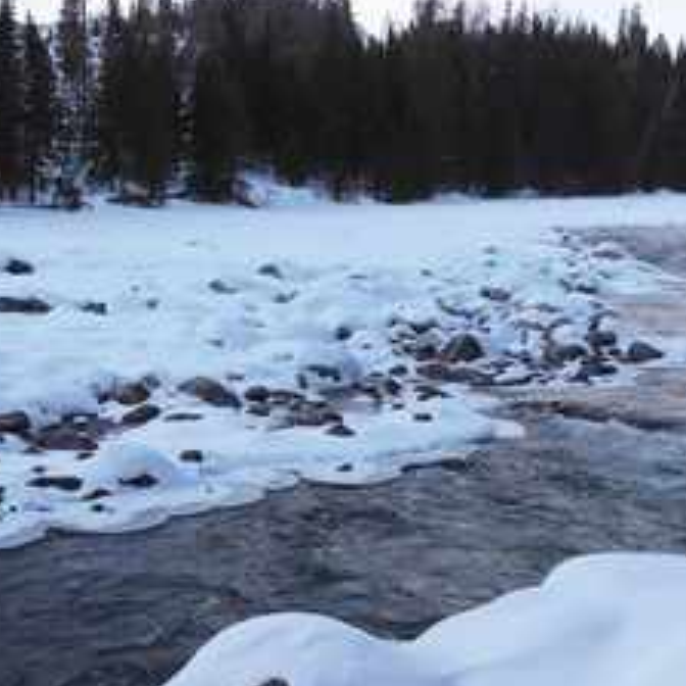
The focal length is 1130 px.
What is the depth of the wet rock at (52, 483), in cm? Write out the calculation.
Opposite edges: (28, 483), (82, 483)
Real span ~ 30.6 cm
Span in the image = 82 - 28 = 54 px
Distance from the camera = focal length * real span / span in the image = 1130 * 30.6 / 54 = 640.3 cm
